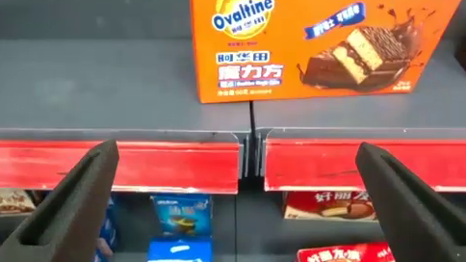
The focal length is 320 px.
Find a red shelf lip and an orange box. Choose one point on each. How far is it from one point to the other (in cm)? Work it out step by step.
Red shelf lip: at (170, 166), depth ≈ 24.0 cm
Orange box: at (319, 40), depth ≈ 22.0 cm
Offset in the image plane ≈ 13.9 cm
Depth offset = 24.0 - 22.0 = 2.0 cm
Distance = √(offset in the image plane² + depth offset²) = √(13.9² + 2.0²) = 14.0 cm
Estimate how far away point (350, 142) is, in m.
0.23
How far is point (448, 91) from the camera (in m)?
0.26
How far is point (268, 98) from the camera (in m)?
0.25
